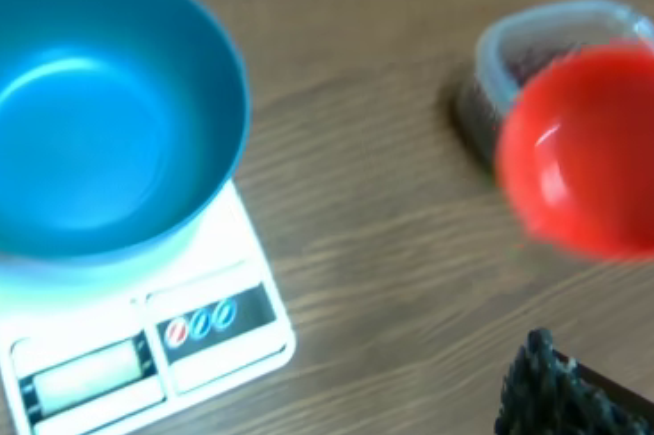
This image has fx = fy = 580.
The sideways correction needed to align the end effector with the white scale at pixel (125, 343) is 61 mm left.
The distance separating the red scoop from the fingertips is 162 mm.
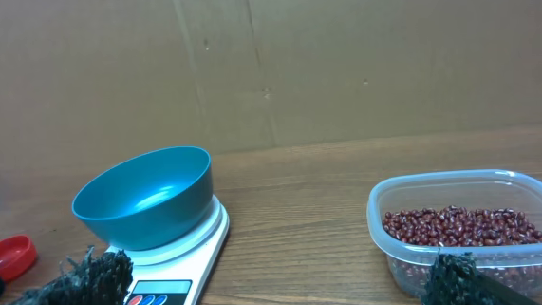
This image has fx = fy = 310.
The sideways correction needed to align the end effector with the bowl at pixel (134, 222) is 153 mm left.
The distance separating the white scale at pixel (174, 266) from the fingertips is 291 mm.
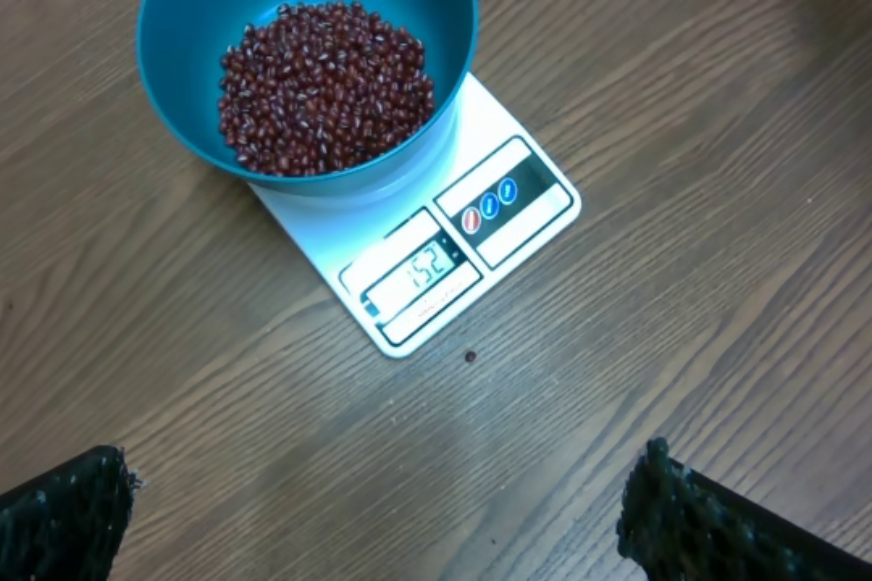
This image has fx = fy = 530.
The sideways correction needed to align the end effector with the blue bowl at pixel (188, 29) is 107 mm left.
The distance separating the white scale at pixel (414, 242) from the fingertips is 224 mm.
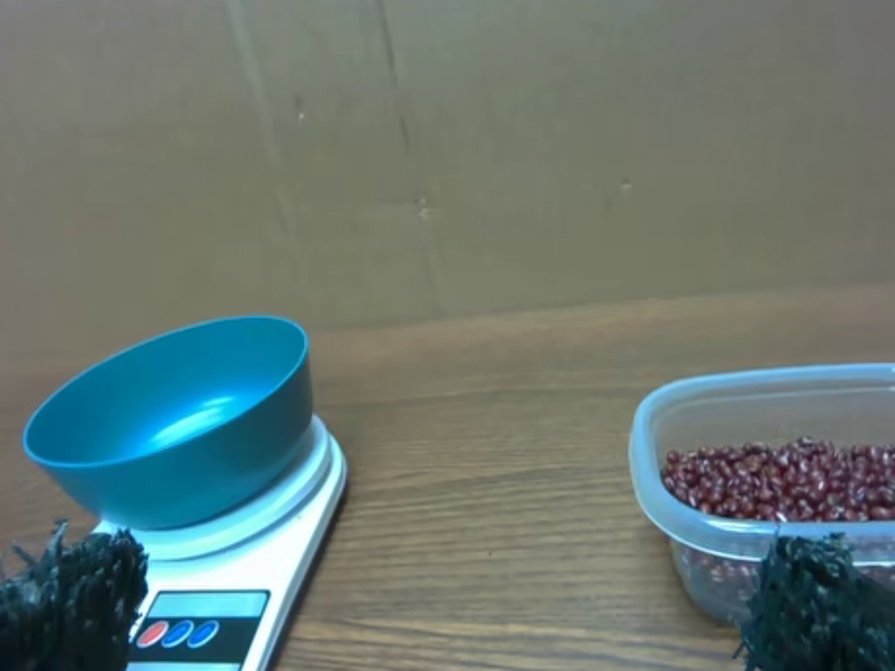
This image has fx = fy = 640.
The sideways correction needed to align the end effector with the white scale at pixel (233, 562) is 122 mm left.
